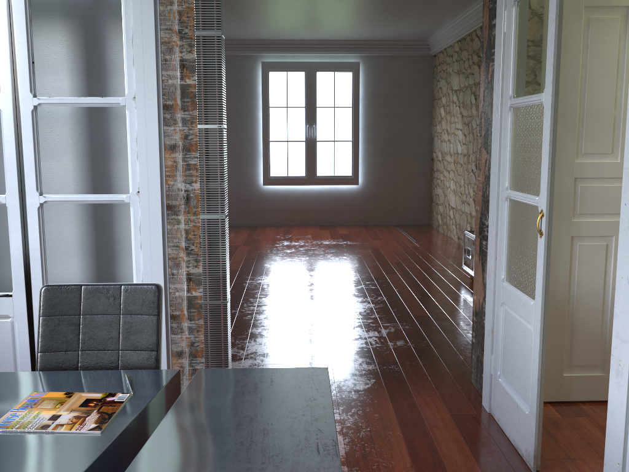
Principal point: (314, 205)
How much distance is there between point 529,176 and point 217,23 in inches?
59.5

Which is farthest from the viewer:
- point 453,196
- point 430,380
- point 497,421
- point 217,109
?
point 453,196

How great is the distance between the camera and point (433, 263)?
6.32 meters

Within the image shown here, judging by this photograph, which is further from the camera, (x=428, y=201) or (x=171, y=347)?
(x=428, y=201)

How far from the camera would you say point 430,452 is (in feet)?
8.21

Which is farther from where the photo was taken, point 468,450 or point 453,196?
point 453,196

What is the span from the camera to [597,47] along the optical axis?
274 centimetres

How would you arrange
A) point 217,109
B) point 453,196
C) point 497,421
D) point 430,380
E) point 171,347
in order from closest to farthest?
1. point 217,109
2. point 171,347
3. point 497,421
4. point 430,380
5. point 453,196

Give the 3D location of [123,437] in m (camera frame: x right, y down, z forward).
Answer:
(-0.51, 0.62, 1.45)

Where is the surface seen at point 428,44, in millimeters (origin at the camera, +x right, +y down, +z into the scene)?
(1828, -2582, 8725)

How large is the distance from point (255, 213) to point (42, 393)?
24.4 ft

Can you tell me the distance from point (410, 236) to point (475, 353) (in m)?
5.02

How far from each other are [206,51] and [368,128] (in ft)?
22.3

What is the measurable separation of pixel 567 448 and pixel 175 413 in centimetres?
193

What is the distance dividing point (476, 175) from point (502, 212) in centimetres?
431

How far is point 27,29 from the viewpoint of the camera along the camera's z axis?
7.73 ft

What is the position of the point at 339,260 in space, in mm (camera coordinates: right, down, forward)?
(303, 657, 6460)

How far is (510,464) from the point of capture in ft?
7.88

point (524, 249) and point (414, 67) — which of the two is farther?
point (414, 67)

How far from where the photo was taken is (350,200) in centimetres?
910

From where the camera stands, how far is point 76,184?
279cm

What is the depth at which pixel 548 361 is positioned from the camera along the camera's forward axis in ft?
9.59

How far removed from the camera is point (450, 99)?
26.0 feet
